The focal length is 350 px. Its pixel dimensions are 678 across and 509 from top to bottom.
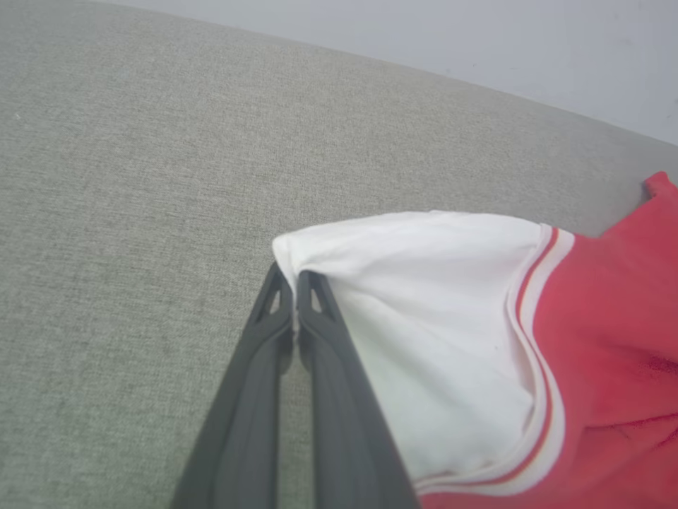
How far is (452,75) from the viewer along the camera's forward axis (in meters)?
0.617

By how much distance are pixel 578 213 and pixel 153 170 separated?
0.980 ft

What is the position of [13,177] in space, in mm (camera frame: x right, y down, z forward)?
(-171, -41, 162)

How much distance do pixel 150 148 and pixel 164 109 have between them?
4.4 cm

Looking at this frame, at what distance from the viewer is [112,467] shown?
4.54 inches

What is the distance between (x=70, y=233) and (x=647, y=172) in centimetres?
50.0

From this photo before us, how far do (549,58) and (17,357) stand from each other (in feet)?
2.587

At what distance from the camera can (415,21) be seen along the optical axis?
546mm

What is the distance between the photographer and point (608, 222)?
276 mm

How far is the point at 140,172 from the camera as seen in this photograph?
18.4 centimetres

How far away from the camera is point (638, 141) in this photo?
0.432m

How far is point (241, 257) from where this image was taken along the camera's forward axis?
17.2 centimetres

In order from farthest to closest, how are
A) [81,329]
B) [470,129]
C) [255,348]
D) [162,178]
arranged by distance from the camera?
[470,129]
[162,178]
[81,329]
[255,348]

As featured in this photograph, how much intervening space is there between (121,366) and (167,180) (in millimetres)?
103

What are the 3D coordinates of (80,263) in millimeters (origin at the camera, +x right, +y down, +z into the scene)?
(-118, 4, 147)

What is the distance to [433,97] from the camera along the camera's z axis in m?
0.341

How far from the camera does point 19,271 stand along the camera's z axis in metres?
0.137

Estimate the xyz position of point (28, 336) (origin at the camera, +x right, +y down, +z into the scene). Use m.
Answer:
(-0.125, 0.034, 0.126)

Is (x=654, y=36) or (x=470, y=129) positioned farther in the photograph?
(x=654, y=36)

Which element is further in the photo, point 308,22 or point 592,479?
point 308,22

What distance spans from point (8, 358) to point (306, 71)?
0.990 ft

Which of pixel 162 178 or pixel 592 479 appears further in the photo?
pixel 162 178

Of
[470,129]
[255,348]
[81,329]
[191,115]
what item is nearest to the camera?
[255,348]
